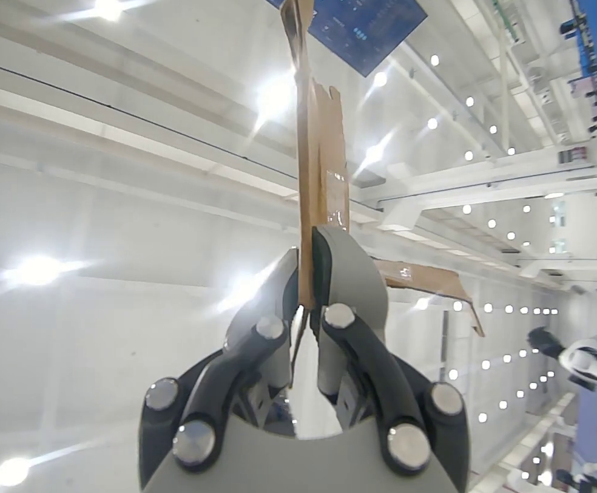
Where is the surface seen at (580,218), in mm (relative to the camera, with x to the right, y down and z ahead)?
(6077, -598, 6063)

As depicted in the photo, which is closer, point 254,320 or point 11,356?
point 254,320

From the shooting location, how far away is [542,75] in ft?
16.86

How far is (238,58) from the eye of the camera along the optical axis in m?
4.12

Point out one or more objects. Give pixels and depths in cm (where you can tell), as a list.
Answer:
- hanging screen (351, 5): 294.9 cm
- carton (319, 153)

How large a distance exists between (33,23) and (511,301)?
10.73m

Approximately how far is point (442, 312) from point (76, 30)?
8.01 meters

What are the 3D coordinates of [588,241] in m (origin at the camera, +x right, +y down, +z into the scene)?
(6.137, -0.113, 5.939)

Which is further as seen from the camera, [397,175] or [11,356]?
[397,175]

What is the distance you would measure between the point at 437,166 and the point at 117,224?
6098 millimetres

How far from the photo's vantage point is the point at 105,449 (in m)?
3.59

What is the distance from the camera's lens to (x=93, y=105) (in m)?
3.28

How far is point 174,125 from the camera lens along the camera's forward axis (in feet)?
12.70

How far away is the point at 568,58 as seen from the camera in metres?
4.60

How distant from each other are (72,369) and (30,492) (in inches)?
61.24

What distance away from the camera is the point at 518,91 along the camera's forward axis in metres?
5.71

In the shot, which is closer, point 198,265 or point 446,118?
point 198,265

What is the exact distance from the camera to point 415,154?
5.95 meters
